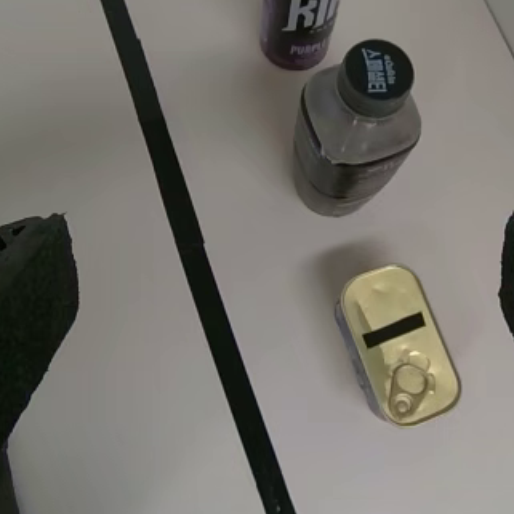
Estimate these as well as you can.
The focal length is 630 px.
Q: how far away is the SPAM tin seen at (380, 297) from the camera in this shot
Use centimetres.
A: 41.6 cm
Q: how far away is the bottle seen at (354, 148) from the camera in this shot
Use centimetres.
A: 36.4 cm
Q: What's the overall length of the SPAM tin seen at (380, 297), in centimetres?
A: 9.9 cm
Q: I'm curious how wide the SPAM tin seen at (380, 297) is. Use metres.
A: 0.059 m
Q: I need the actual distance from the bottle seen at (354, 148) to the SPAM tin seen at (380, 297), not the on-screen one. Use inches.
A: 4.3 in
